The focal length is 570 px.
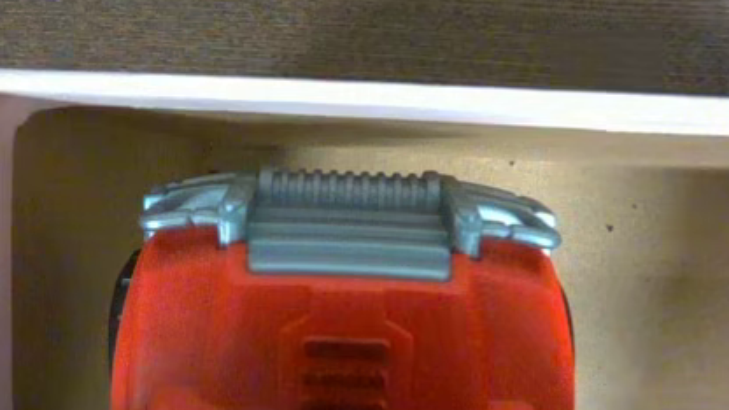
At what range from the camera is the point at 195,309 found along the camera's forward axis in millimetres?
70

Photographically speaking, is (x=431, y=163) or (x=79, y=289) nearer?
(x=79, y=289)

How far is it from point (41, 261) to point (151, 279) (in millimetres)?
30

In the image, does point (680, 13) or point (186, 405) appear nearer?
point (186, 405)

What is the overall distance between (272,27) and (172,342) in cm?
11.5

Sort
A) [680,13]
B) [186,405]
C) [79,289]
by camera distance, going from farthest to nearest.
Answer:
[680,13] → [79,289] → [186,405]

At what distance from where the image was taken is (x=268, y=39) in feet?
0.53

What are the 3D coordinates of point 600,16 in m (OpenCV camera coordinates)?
(0.063, -0.051, 0.161)

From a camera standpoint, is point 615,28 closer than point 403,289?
No

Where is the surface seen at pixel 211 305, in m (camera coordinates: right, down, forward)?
(-0.019, 0.013, 0.070)

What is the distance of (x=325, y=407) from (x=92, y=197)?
62 millimetres

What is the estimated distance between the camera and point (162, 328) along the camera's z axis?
0.228 feet

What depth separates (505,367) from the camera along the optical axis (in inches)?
2.86

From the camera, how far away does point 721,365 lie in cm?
16.5

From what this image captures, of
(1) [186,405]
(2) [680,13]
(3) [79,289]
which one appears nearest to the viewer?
(1) [186,405]

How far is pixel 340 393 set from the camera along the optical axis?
0.226ft

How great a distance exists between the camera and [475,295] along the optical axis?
7.4cm

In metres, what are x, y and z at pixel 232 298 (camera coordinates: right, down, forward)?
(-0.017, 0.012, 0.070)

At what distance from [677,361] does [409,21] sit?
0.12 metres

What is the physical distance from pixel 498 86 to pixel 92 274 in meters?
0.12

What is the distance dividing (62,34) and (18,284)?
11.0 centimetres

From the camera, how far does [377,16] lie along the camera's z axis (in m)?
0.16

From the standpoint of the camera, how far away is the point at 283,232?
2.96 inches
